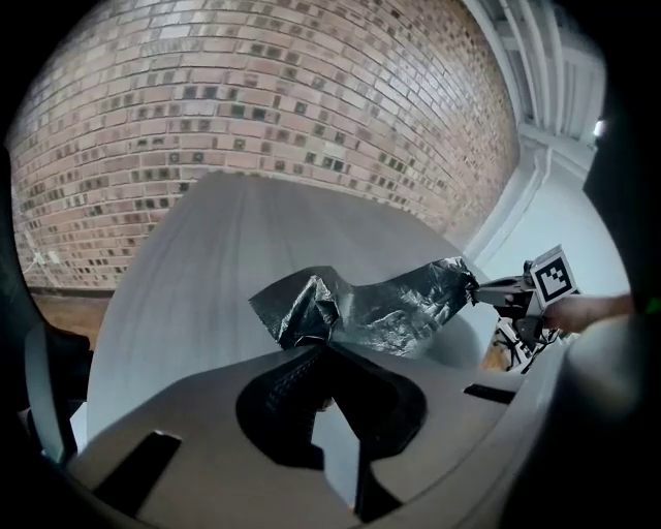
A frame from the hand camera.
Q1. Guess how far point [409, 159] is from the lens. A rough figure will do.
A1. Around 71 centimeters.

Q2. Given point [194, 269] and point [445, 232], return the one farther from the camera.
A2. Point [445, 232] is deeper.

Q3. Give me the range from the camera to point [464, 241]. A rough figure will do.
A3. 185 centimeters, roughly.

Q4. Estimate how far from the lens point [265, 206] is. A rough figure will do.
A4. About 34 centimeters from the camera.

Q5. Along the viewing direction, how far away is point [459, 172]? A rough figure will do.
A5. I'd say 90 centimeters.

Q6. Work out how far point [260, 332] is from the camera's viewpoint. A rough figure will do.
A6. 14 centimeters, roughly.

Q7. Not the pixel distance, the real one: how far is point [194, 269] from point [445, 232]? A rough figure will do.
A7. Straight line: 194 centimeters.

